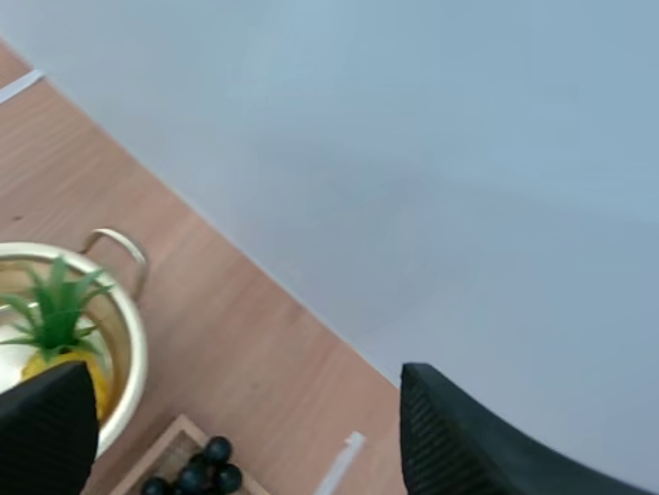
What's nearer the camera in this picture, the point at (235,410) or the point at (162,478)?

The point at (162,478).

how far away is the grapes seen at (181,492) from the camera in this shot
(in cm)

38.3 cm.

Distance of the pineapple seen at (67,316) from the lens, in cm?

37.7 cm.

